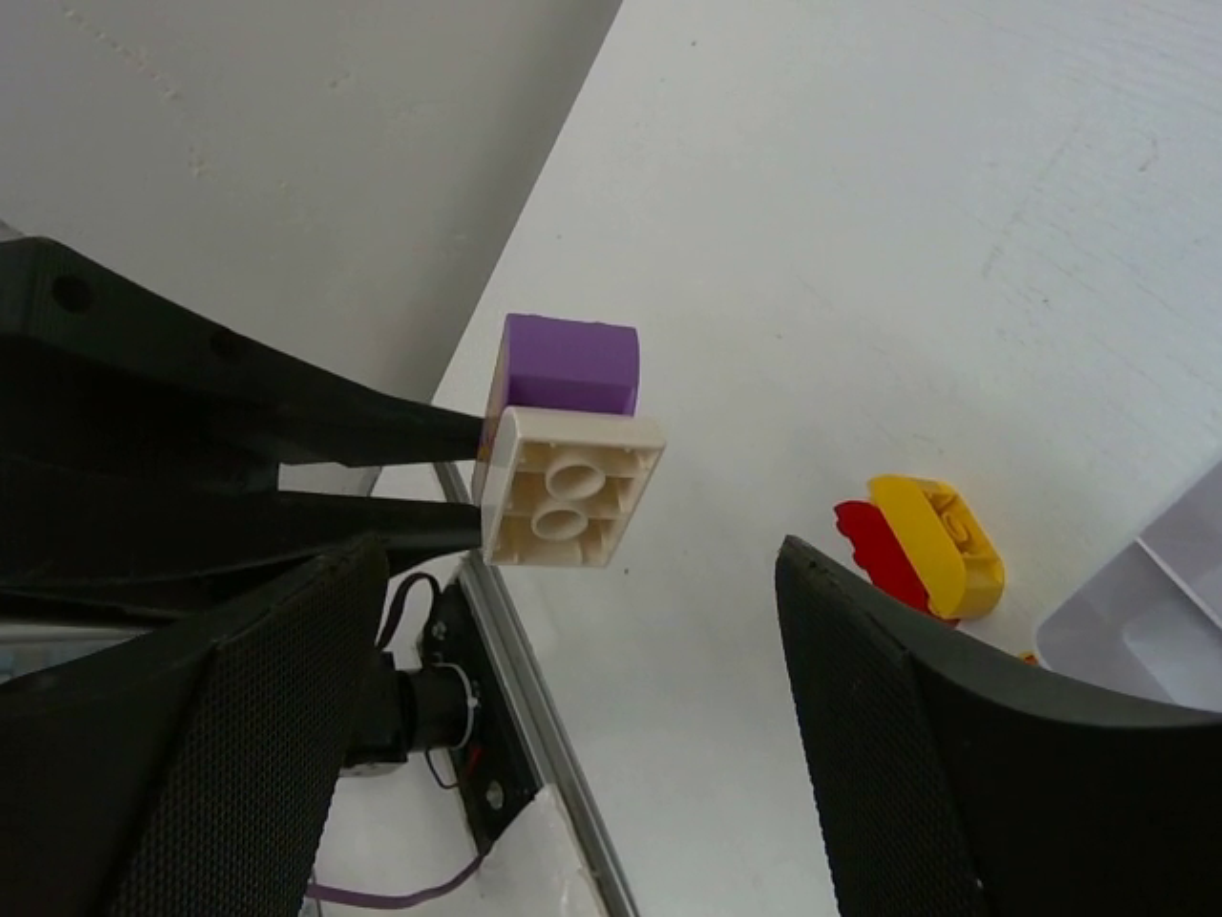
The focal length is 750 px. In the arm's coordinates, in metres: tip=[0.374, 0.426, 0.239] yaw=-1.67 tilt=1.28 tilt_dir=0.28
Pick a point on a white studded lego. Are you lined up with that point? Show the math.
White studded lego: pixel (569, 472)
Where the gripper would land if it went straight down: (1044, 591)
Offset right in the picture ≈ -0.011 m
Offset up in the picture ≈ 0.018 m
Picture right, in the arm's axes = (cos(yaw), sin(yaw)) = (cos(-1.67), sin(-1.67)) = (-0.099, -0.995)
Picture up, in the arm's axes = (-sin(yaw), cos(yaw)) = (0.995, -0.099)
Move = offset right × picture right + offset up × picture up = -0.011 × (-0.099, -0.995) + 0.018 × (0.995, -0.099) = (0.019, 0.009) m
Goal = tip + move = (0.374, 0.426) + (0.019, 0.009) = (0.393, 0.435) m
Distance to move = √(0.019² + 0.009²) = 0.021 m
Lined up (within 0.02 m)? 0.021 ≥ 0.02, so no
